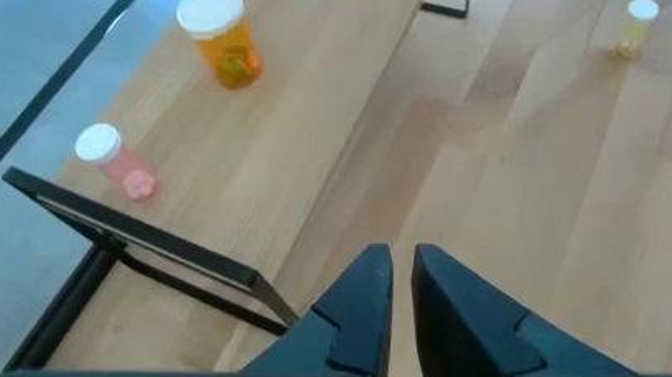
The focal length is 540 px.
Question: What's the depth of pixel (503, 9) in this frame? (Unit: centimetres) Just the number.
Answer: 59.9

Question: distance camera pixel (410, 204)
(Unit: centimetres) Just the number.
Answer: 50.4

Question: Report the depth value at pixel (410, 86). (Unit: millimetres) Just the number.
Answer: 570

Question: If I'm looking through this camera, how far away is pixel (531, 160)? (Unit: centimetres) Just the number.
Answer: 50.4

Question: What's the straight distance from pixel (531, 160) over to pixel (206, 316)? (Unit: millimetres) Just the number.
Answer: 335

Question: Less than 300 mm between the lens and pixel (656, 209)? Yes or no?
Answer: no

